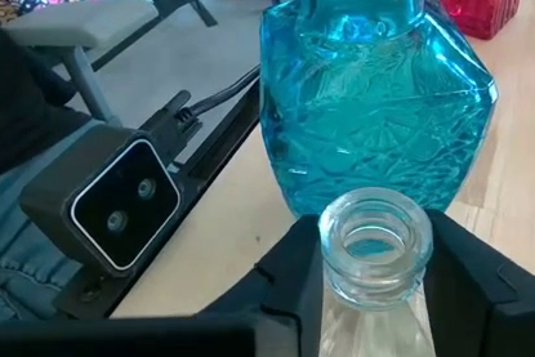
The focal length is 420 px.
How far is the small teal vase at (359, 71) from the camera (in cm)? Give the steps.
True span ≈ 6.5 cm
Edges: (262, 71), (487, 71)
Span in pixels = 487 - 262 = 225 px
Depth = focal length × true span / span in pixels = 420 × 6.5 / 225 = 12.1 cm
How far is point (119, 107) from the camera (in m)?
1.63
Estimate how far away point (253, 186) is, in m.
0.22
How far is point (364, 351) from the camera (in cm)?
15.6
